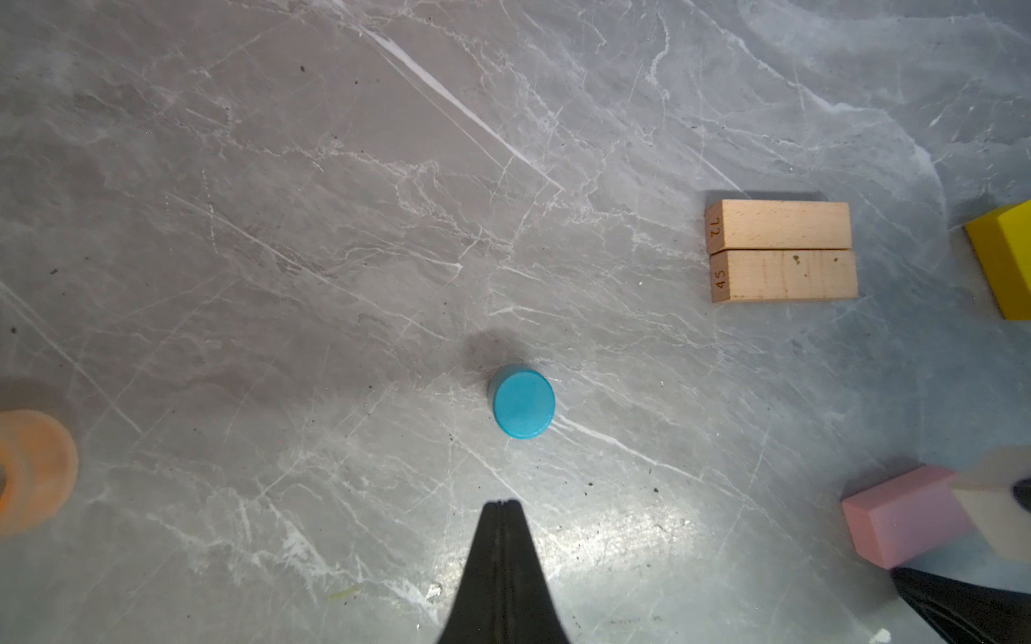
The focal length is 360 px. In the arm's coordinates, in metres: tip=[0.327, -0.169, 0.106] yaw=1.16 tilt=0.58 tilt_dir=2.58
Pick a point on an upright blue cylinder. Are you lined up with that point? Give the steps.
Upright blue cylinder: pixel (524, 403)
Where the gripper would land: (481, 441)
Offset right in the image ≈ 0.018 m
Offset up in the image ≈ 0.022 m
Image right, in the arm's axes = (cos(yaw), sin(yaw)) = (cos(1.16), sin(1.16)) = (0.399, 0.917)
Image up, in the arm's axes = (-sin(yaw), cos(yaw)) = (-0.917, 0.399)
Move = offset right × image right + offset up × image up = 0.018 × (0.399, 0.917) + 0.022 × (-0.917, 0.399) = (-0.013, 0.025) m
New position = tip + move = (0.327, -0.169) + (-0.013, 0.025) = (0.314, -0.144) m
Length of the move = √((-0.013)² + 0.025²) = 0.028 m
Lined up (within 0.02 m)? 0.028 ≥ 0.02, so no
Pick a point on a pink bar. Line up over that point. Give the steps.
Pink bar: pixel (904, 524)
Where the gripper would land: (481, 441)
Offset right in the image ≈ 0.222 m
Offset up in the image ≈ -0.043 m
Image right, in the arm's axes = (cos(yaw), sin(yaw)) = (cos(1.16), sin(1.16)) = (0.399, 0.917)
Image up, in the arm's axes = (-sin(yaw), cos(yaw)) = (-0.917, 0.399)
Move = offset right × image right + offset up × image up = 0.222 × (0.399, 0.917) + (-0.043) × (-0.917, 0.399) = (0.128, 0.186) m
New position = tip + move = (0.327, -0.169) + (0.128, 0.186) = (0.455, 0.017) m
Length of the move = √(0.128² + 0.186²) = 0.226 m
Lined up to begin with (within 0.02 m)? 0.226 ≥ 0.02, so no
